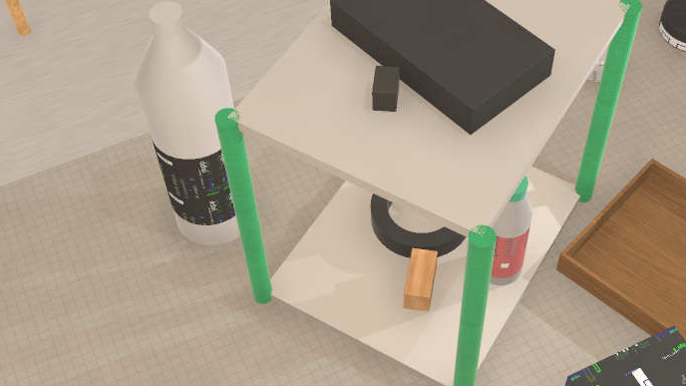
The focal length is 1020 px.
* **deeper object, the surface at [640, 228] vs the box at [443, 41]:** the surface at [640, 228]
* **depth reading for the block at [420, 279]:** 106.1 cm
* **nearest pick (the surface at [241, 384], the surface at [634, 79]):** the surface at [241, 384]
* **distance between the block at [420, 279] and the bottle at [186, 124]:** 28.9 cm
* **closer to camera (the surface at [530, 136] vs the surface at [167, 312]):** the surface at [530, 136]
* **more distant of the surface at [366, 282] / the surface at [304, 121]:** the surface at [366, 282]
